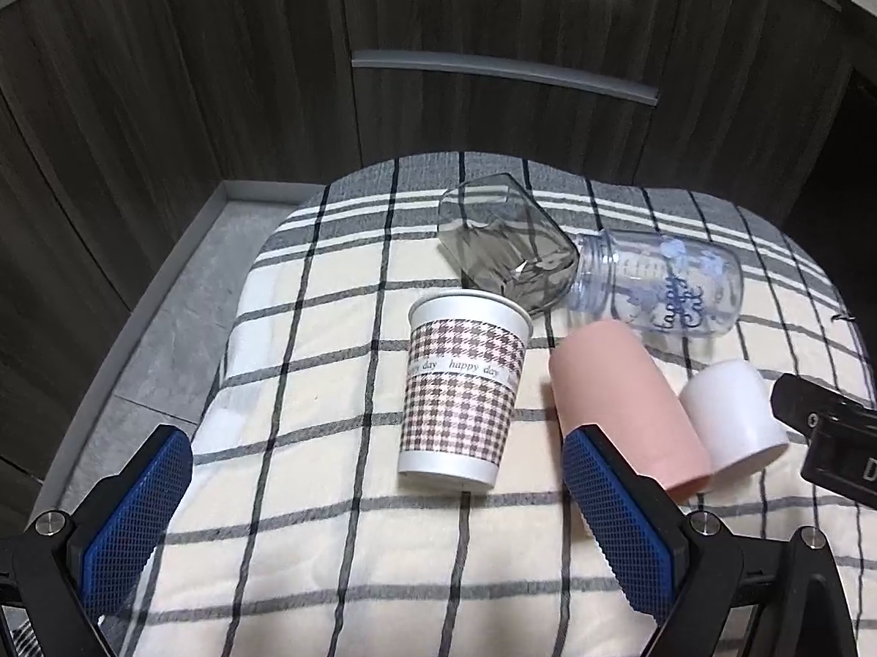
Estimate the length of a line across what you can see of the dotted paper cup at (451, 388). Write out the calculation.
True size ~ 5.5 cm
Edge pixels: (406, 385), (515, 394)
Apparent size = sqrt((515 - 406)**2 + (394 - 385)**2) = 109 px
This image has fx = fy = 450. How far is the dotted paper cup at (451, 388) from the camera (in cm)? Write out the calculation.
Depth = focal length * true size / apparent size = 450 * 5.5 / 109 = 22.7 cm
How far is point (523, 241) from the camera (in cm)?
27.7
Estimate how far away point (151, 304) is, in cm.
90.7
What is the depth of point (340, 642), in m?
0.180
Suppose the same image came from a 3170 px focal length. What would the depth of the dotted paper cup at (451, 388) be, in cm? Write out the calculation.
Depth = focal length * true size / apparent size = 3170 * 5.5 / 109 = 160.0 cm
